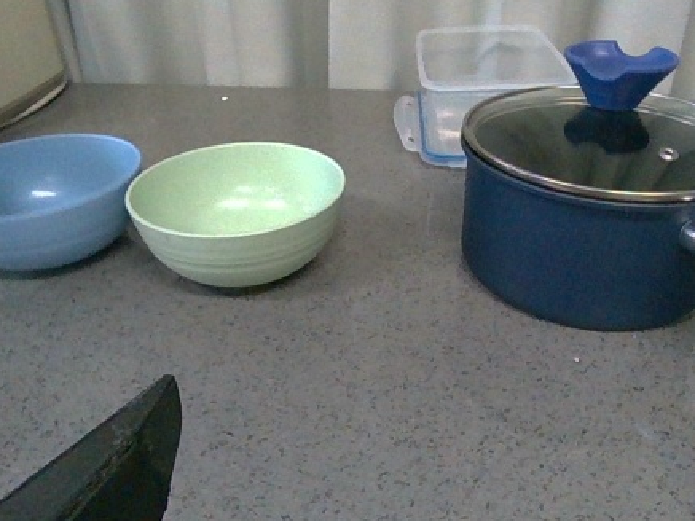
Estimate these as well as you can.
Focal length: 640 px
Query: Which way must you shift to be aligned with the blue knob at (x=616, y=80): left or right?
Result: right
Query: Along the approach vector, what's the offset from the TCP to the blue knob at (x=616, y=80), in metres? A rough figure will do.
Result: 0.26 m
